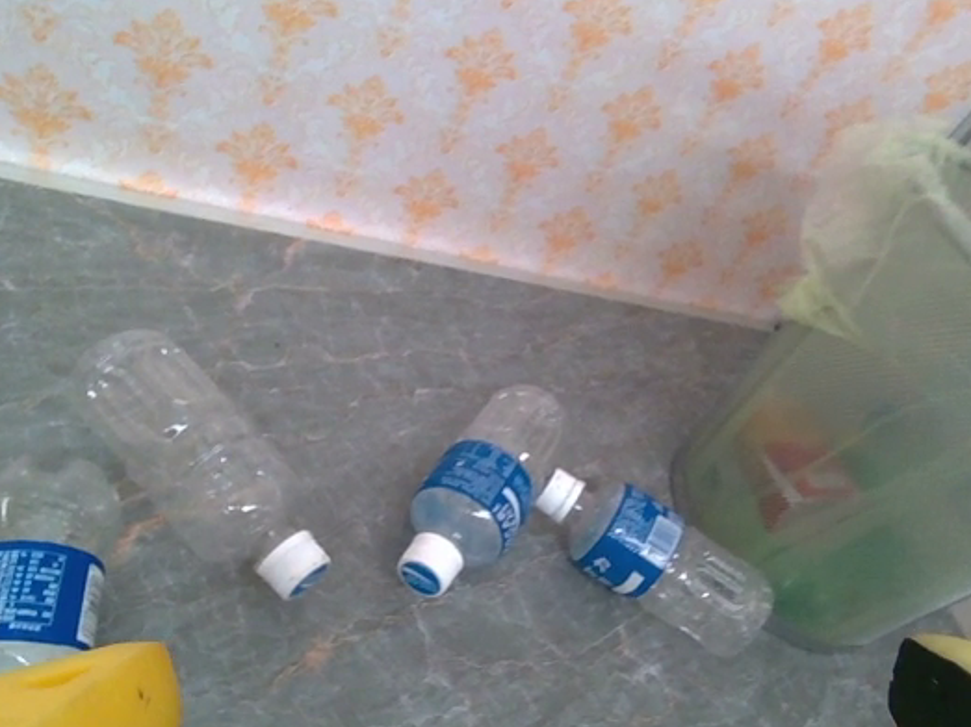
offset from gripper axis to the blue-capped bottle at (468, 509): Left 34 millimeters / down 156 millimeters.
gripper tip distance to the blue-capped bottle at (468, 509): 316 millimeters.
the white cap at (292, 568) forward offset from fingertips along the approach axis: 216 millimeters.
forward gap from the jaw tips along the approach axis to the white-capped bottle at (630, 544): 298 millimeters.
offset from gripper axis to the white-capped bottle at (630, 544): Right 62 millimeters / down 198 millimeters.
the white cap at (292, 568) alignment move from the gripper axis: Left 116 millimeters / down 154 millimeters.
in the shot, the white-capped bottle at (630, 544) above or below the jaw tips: Above.
